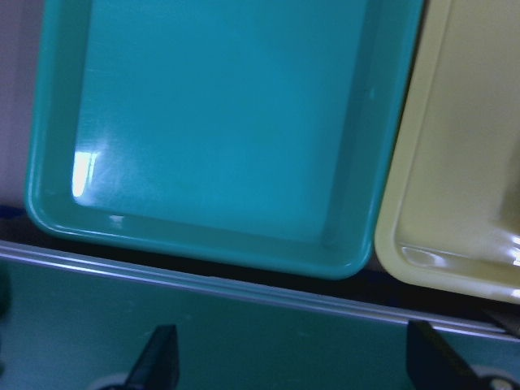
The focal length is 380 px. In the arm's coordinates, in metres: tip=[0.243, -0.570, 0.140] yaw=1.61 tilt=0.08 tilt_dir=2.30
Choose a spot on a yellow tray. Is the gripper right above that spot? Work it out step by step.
Yellow tray: at (448, 229)
Spot straight below the gripper: (268, 264)
Gap right in the image ~ 0.150 m
Gap up in the image ~ 0.018 m
Image right, in the arm's axes = (cos(yaw), sin(yaw)) = (cos(1.61), sin(1.61)) = (-0.039, 0.999)
Image up, in the arm's axes = (-sin(yaw), cos(yaw)) = (-0.999, -0.039)
Move = gap right * image right + gap up * image up = 0.150 * (-0.039, 0.999) + 0.018 * (-0.999, -0.039) = (-0.024, 0.149) m
New position = tip + move = (0.243, -0.570) + (-0.024, 0.149) = (0.219, -0.421) m
Distance to move = sqrt((-0.024)**2 + 0.149**2) = 0.151 m
Lined up (within 0.02 m)? 0.151 >= 0.02, so no
